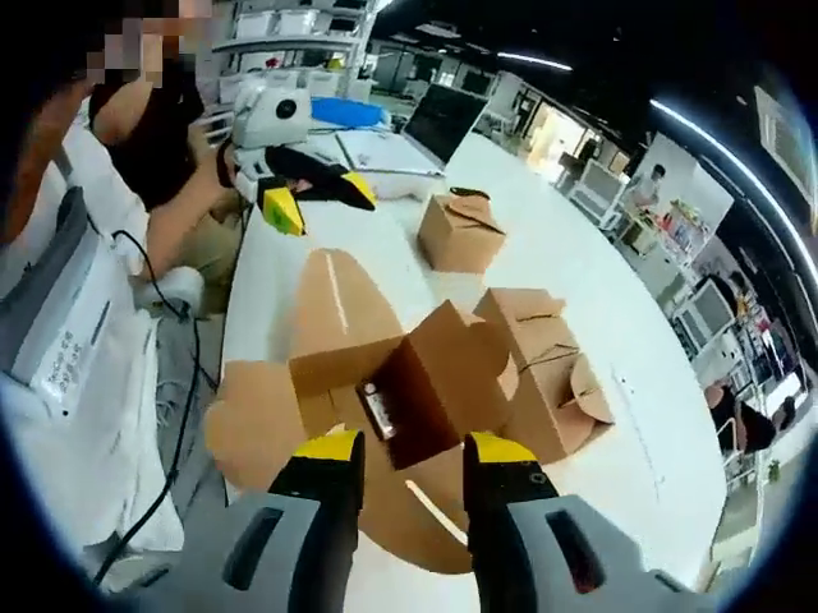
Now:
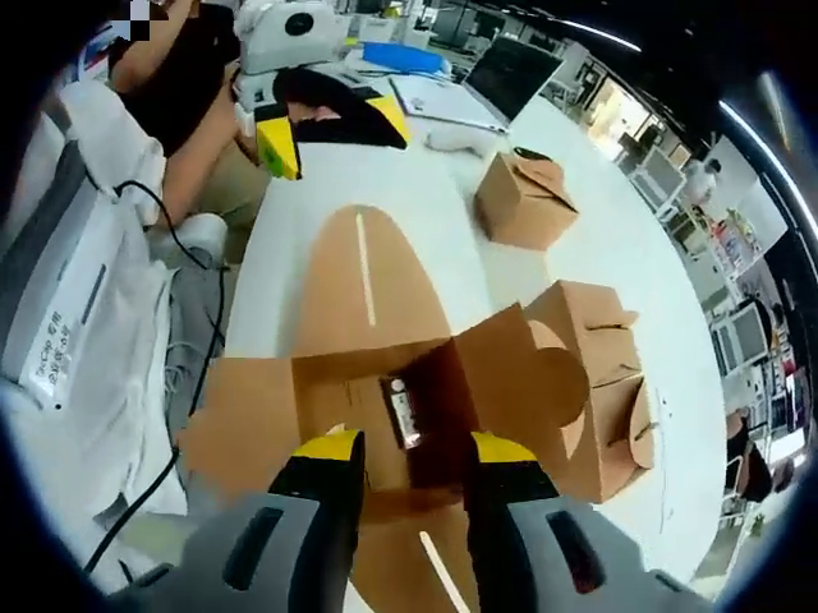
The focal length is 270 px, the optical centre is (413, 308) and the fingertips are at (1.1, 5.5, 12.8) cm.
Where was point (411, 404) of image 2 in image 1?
[383, 401]
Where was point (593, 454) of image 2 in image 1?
[546, 416]
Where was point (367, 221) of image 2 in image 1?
[334, 260]
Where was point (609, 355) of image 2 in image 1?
[543, 338]
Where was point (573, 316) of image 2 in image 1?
[505, 312]
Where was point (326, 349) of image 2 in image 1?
[317, 349]
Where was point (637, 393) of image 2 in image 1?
[575, 363]
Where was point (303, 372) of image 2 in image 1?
[295, 377]
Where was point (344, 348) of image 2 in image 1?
[329, 348]
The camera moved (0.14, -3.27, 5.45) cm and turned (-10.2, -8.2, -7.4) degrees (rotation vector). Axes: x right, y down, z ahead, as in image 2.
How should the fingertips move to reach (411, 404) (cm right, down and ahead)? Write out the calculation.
Same point in image 1: (383, 401)
Lens distortion: small
Corrected for the turn = (383, 401) rotated by (10.2, 8.2, 7.4) degrees = (414, 347)
Parallax in y = 347 - 404 = -57 px
Pixels from centre = 347 - 308 = 39 px
Depth = (focal length * move down - pixels from centre * move ahead) / parallax = (270 * (-3.27) - 39 * 5.45) / (-57) = (-882.9 - 212.55) / (-57) = -1095.45 / (-57) = 19.2 cm
Right of the camera: about -0.2 cm
Down from the camera: about 7.2 cm
Offset = (right, down, depth) - fingertips = (-0.2, 7.2, 19.2) - (1.1, 5.5, 12.8) = (-1.3, 1.7, 6.4) cm
Between the fingers? no
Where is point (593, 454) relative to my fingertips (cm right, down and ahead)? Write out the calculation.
Same point in image 1: (546, 416)
Lens distortion: too large to triangulate
Depth by eye: about 14.7 cm
Right of the camera: about 13.6 cm
Down from the camera: about 11.0 cm
Offset = (right, down, depth) - fingertips = (13.6, 11.0, 14.7) - (1.1, 5.5, 12.8) = (12.5, 5.5, 1.9) cm
Between the fingers? no
